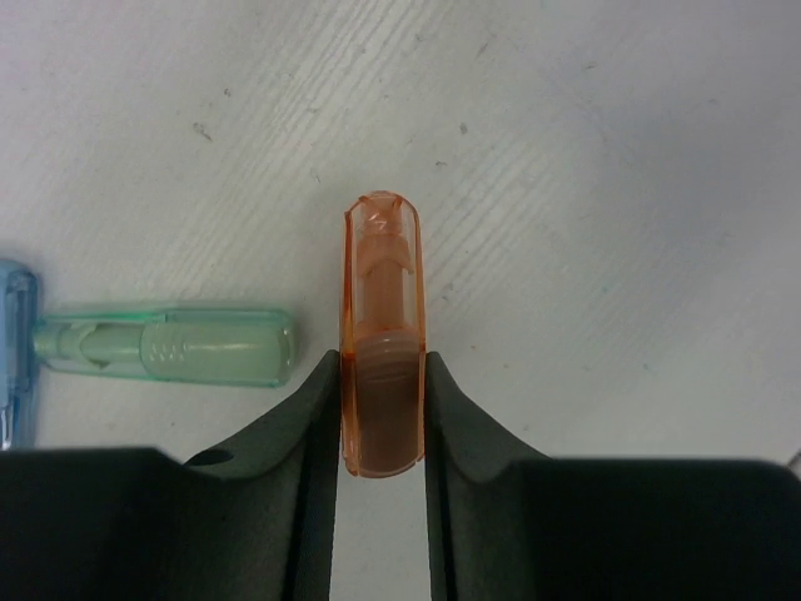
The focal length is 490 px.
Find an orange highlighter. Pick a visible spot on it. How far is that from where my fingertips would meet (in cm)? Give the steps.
Where the fingertips would meet: pixel (381, 385), depth ≈ 14.8 cm
Orange highlighter: pixel (382, 326), depth ≈ 13.3 cm
Ahead = object depth - fingertip depth = 13.3 - 14.8 = -1.5 cm
Right of the fingertips ≈ 0.1 cm
Down from the fingertips ≈ -1.8 cm
Distance = √(ahead² + right² + down²) = √((-1.5)² + 0.1² + (-1.8)²) = 2.3 cm
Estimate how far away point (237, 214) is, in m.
0.162
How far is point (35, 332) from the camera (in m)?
0.160
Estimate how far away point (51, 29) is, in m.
0.143
